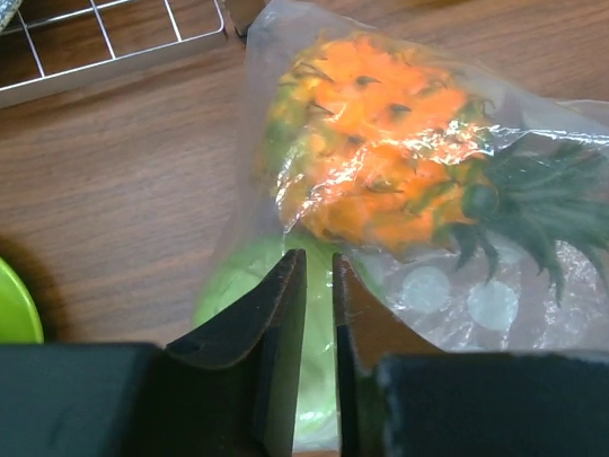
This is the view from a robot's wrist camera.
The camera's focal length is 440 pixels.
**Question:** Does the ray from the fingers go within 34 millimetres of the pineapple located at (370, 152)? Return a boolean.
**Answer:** True

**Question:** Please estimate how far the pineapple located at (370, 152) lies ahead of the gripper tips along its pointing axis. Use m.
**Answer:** 0.055 metres.

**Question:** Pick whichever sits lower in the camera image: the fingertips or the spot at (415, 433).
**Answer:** The spot at (415, 433).

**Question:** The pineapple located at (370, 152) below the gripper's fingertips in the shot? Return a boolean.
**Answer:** False.

